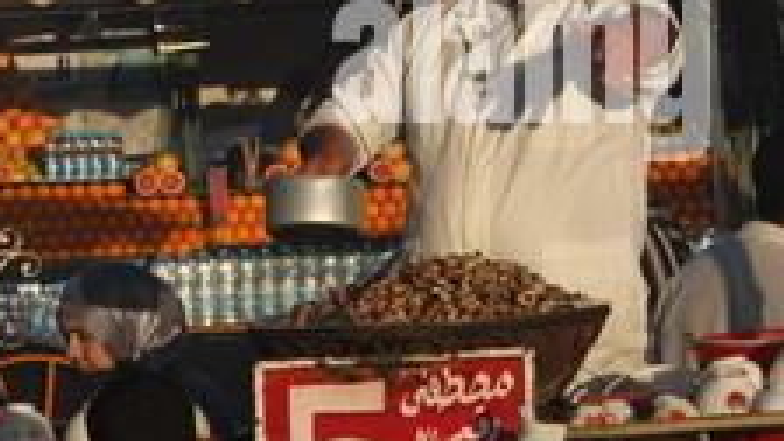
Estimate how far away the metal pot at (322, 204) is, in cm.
972.5
